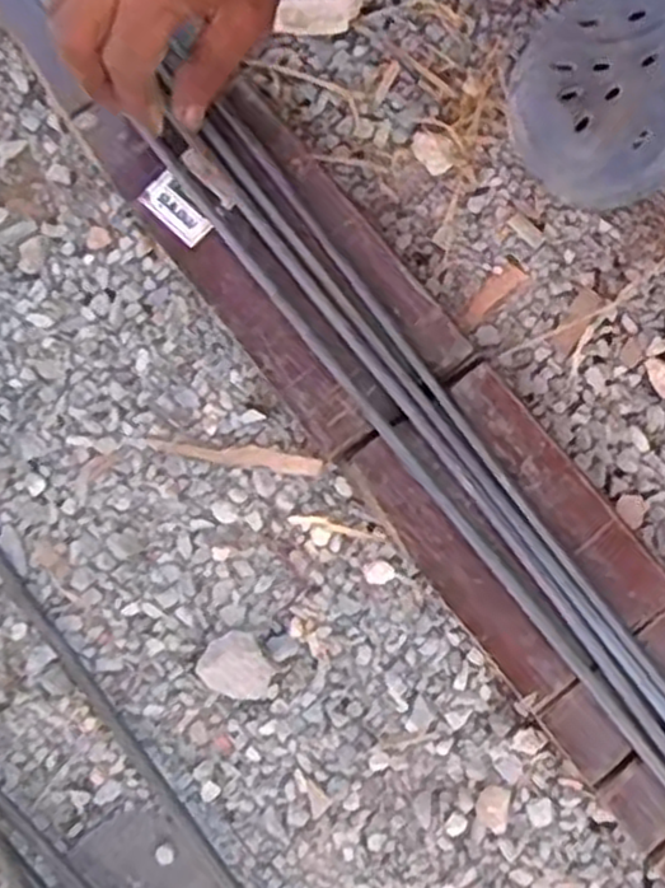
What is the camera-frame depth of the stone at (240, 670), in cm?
44.5
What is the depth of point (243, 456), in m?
0.466
